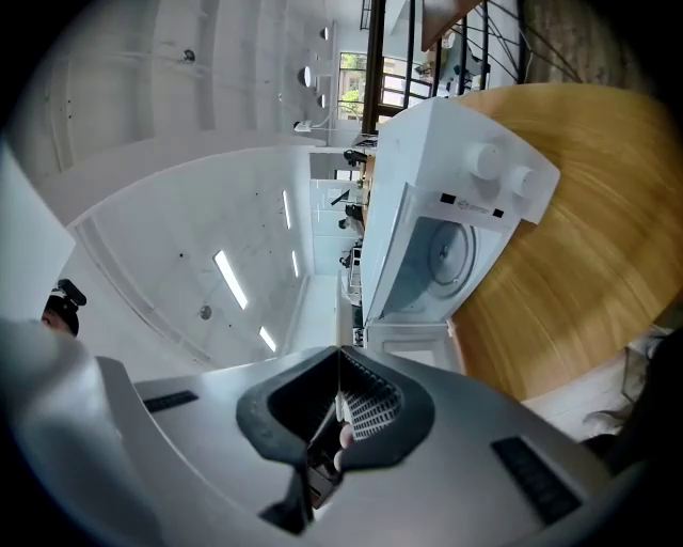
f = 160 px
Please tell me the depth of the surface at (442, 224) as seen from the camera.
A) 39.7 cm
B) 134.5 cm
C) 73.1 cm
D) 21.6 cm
A
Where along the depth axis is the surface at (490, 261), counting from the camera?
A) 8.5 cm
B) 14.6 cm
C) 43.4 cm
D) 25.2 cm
D
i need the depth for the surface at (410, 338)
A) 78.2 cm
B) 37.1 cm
B
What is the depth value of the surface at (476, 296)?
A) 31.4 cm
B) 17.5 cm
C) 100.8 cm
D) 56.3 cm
A
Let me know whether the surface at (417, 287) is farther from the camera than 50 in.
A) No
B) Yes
A
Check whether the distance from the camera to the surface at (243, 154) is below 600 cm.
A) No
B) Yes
B
